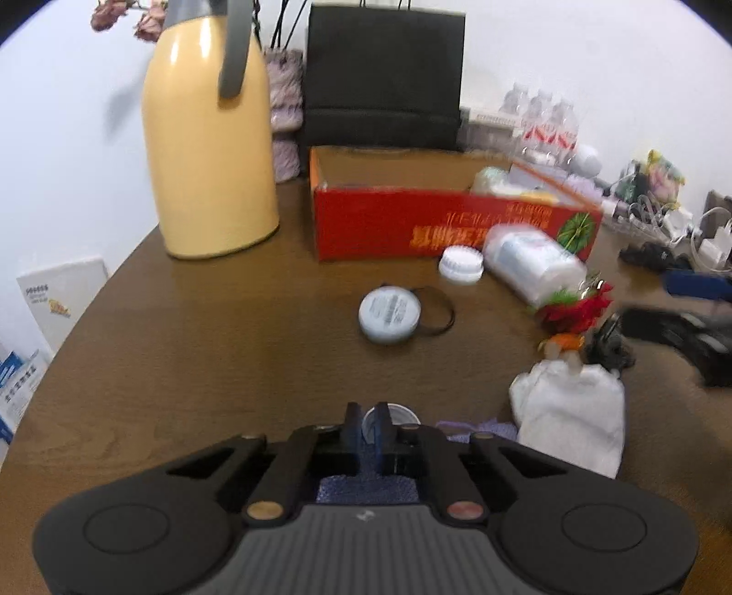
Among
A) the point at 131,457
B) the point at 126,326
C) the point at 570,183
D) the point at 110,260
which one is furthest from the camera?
the point at 110,260

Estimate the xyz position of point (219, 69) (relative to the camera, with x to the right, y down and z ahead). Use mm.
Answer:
(-125, -220, 205)

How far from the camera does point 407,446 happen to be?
10.0cm

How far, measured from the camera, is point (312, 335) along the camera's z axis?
9.11 inches

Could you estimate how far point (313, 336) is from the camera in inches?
9.07

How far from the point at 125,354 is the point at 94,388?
1.48 inches

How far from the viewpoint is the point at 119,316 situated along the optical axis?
24.0 centimetres

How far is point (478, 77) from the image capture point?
51.1 centimetres

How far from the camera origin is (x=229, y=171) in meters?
0.276

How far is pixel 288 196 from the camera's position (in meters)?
0.465

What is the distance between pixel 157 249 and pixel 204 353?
0.696ft

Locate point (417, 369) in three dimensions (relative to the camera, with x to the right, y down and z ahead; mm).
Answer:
(32, 25, 210)

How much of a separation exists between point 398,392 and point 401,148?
46.0 centimetres

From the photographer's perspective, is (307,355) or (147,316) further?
(147,316)

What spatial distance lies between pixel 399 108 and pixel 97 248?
0.768 m

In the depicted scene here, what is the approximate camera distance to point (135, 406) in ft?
0.568

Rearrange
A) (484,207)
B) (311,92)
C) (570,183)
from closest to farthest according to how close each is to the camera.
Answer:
(484,207) → (311,92) → (570,183)

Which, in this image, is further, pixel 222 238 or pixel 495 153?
pixel 495 153

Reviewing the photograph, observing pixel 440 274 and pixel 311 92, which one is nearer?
pixel 440 274

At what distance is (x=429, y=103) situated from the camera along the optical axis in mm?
457

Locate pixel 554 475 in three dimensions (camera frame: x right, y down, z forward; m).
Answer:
(0.043, 0.033, 0.064)

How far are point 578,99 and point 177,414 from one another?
88.5 cm

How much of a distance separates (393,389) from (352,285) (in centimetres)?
11.3
